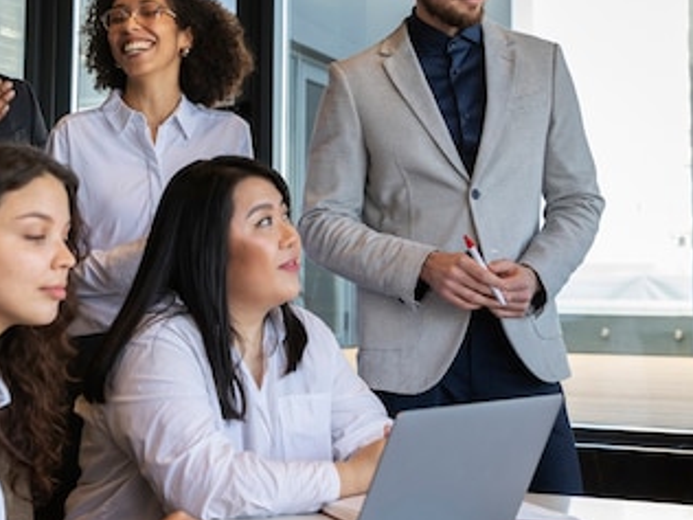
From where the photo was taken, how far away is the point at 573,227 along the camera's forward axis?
7.18 ft

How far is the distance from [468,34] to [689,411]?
66.8 inches

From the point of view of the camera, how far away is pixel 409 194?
2219 millimetres

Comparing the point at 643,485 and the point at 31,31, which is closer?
the point at 643,485

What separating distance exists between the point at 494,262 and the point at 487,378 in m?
0.24

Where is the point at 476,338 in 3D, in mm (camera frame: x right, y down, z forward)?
(243, 146, 2131)

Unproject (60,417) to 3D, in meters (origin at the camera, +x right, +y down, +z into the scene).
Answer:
(-0.40, 0.22, 1.64)

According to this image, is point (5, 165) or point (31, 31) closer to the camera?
point (5, 165)

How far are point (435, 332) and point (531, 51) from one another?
0.61m

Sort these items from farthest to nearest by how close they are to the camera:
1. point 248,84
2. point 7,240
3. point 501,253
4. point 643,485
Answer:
point 248,84 > point 643,485 > point 501,253 > point 7,240

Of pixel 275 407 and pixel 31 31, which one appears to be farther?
pixel 31 31

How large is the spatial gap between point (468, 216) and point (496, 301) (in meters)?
0.22

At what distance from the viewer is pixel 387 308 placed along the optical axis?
7.01 feet

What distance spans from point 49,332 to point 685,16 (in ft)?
8.18

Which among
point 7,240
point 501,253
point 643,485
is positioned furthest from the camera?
point 643,485

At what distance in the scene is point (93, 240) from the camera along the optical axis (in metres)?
2.33

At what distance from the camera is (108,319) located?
7.30 ft

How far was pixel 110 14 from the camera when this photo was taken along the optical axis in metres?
2.56

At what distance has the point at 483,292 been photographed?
2.01 meters

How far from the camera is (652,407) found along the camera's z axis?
3534 mm

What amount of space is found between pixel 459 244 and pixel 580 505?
0.74 m

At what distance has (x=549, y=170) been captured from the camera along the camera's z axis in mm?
2267

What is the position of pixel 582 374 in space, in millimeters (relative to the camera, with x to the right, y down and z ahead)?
(755, 365, 3661)
